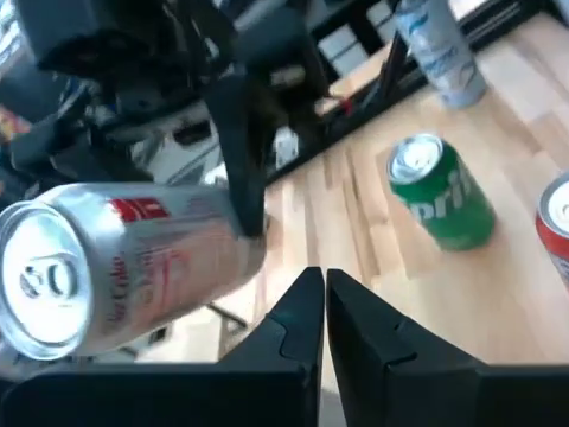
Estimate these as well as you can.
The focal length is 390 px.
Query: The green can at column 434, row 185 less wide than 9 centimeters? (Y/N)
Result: Y
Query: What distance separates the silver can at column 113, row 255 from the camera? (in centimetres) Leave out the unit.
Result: 13.0
